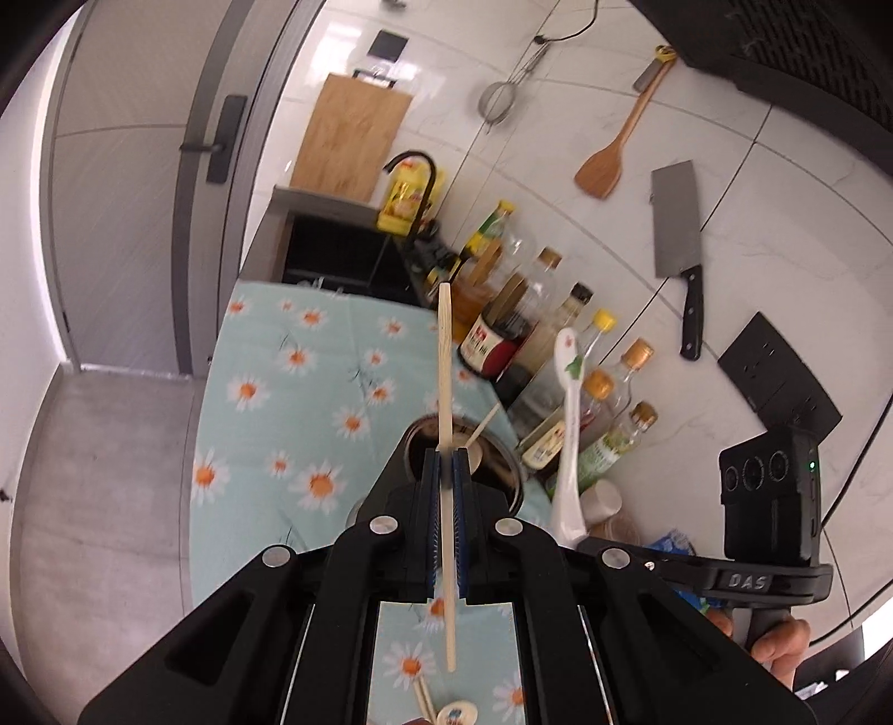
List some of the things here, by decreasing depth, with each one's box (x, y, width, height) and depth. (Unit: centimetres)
black sink: [282, 215, 143, 91], 97.2 cm
yellow plastic bottle: [377, 158, 67, 78], 87.8 cm
wooden cutting board: [290, 74, 122, 128], 74.2 cm
metal strainer: [477, 42, 73, 84], 70.4 cm
glass bottle: [450, 240, 52, 103], 63.6 cm
glass bottle: [458, 273, 76, 108], 57.4 cm
glass bottle: [494, 283, 98, 125], 54.0 cm
glass bottle: [507, 308, 110, 130], 52.3 cm
wooden spatula: [574, 59, 101, 140], 49.0 cm
glass bottle: [519, 369, 94, 113], 45.3 cm
glass bottle: [602, 338, 52, 81], 41.5 cm
glass bottle: [578, 401, 79, 91], 39.6 cm
cleaver knife: [651, 161, 53, 200], 36.9 cm
white spoon: [550, 328, 38, 221], 15.2 cm

